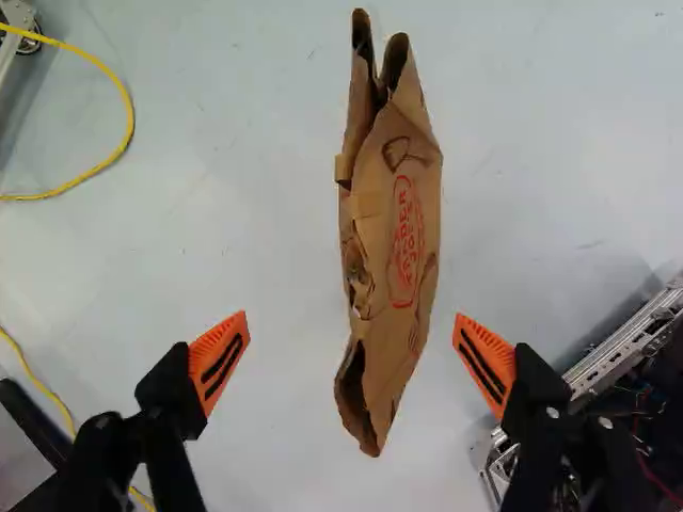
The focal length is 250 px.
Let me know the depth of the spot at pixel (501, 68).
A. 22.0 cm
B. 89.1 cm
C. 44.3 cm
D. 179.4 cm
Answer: C
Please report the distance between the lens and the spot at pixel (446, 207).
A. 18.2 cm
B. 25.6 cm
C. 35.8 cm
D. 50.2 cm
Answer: D
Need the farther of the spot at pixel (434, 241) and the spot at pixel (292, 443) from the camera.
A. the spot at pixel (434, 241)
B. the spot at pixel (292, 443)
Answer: B
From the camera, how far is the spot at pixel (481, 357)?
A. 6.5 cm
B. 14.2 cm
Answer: B
